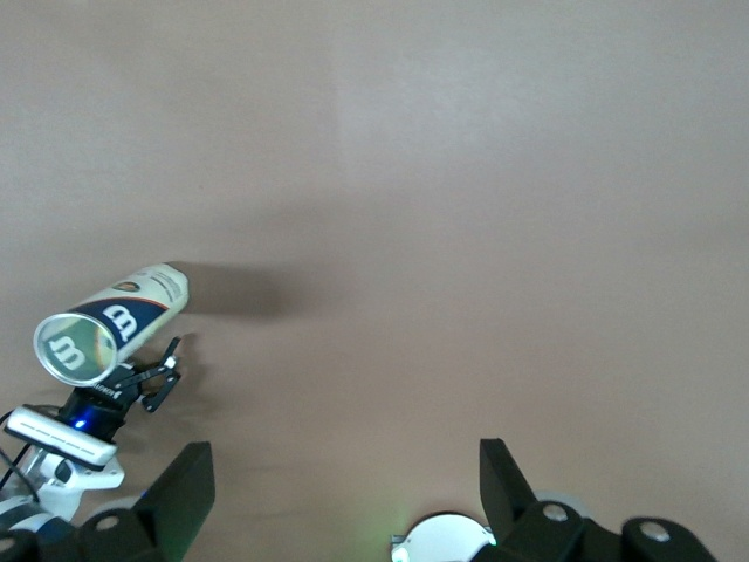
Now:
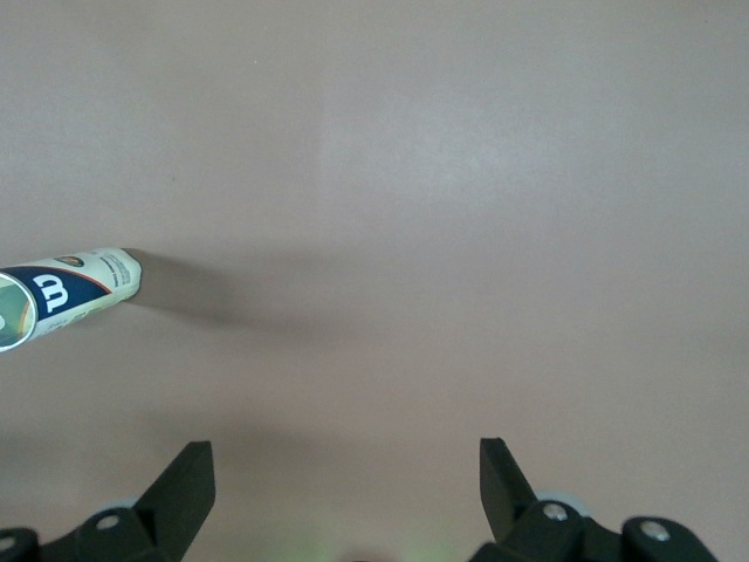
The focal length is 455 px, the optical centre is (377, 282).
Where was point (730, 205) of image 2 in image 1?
out of view
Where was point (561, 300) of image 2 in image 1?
[599, 240]
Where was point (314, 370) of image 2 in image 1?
[368, 346]
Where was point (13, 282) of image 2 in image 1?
[87, 320]
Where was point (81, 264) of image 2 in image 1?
[137, 288]
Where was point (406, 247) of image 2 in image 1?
[440, 214]
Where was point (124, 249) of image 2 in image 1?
[168, 264]
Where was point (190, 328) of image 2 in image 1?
[244, 326]
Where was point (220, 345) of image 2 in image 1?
[275, 338]
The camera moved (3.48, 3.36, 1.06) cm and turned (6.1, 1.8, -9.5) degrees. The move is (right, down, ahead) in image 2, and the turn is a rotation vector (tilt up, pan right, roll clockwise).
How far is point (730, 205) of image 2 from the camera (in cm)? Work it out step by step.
Match in image 1: out of view, so can't triangulate
Depth ≈ 59.9 cm
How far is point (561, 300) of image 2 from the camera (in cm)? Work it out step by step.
Match in image 1: (599, 240)
Lens distortion: small
With the camera's turn undone = (599, 240) rotated by (-6.1, -1.8, 9.5) degrees = (581, 324)
Parallax in y = 324 − 300 = 24 px
Pixels from centre = 324 − 282 = 42 px
Depth = (focal length × move down − pixels from centre × move ahead) / parallax = (455 × 3.36 − 42 × 1.06) / 24 = (1528.8 − 44.52) / 24 = 1484.28 / 24 = 61.8 cm
